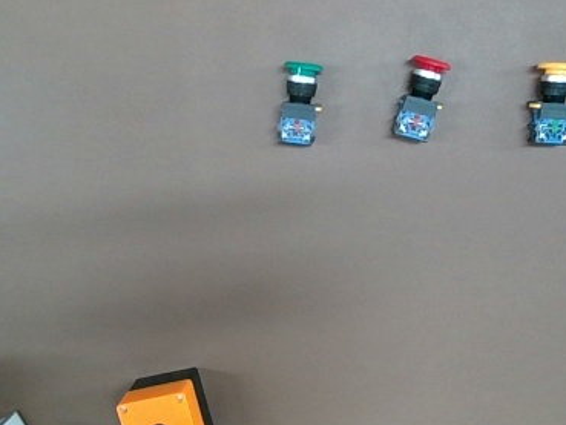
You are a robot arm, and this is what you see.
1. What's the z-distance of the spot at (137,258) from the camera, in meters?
around 0.634 meters
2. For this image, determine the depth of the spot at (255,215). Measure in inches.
around 24.3 inches
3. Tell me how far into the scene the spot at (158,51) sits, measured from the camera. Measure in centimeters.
around 59.9 centimeters
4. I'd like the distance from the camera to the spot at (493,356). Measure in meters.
around 0.622 meters
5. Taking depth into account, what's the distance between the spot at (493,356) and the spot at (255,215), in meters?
around 0.297 meters
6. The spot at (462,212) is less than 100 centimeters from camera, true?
yes
